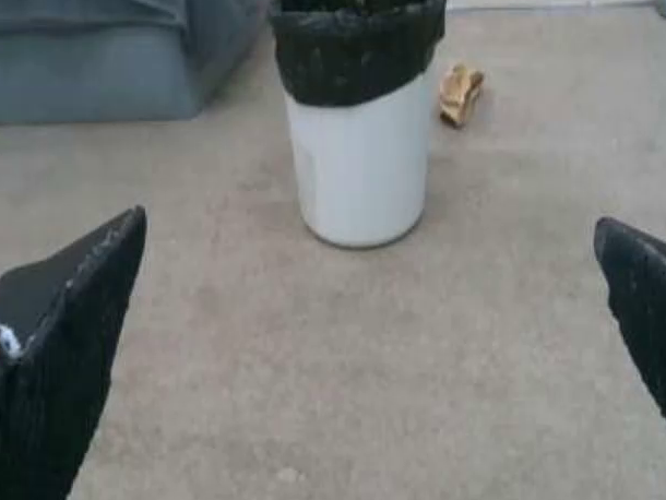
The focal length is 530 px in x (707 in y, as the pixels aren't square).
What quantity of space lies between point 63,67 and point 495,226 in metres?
0.974

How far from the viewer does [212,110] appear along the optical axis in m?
1.234

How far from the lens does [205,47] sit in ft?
3.768

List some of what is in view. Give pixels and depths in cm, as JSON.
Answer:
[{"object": "bin", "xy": [359, 96], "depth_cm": 69.5}, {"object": "paper", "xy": [461, 93], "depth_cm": 108.3}]

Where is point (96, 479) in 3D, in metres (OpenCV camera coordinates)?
(-0.238, 0.174, 0.532)

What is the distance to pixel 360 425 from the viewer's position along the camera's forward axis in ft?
1.857

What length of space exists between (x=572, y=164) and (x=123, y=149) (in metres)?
0.871

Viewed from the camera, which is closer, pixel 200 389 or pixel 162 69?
pixel 200 389

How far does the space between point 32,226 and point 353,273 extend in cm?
57.5

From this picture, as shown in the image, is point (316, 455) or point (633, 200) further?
point (633, 200)

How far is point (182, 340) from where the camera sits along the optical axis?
67.6 cm

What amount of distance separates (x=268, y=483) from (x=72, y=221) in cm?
59.1

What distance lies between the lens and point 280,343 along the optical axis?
662mm

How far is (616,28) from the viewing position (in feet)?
4.734

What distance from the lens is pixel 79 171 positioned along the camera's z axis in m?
1.050

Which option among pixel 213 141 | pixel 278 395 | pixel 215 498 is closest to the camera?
pixel 215 498

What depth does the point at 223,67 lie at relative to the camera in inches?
51.03

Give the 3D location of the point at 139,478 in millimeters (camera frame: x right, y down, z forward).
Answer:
(-194, 172, 532)
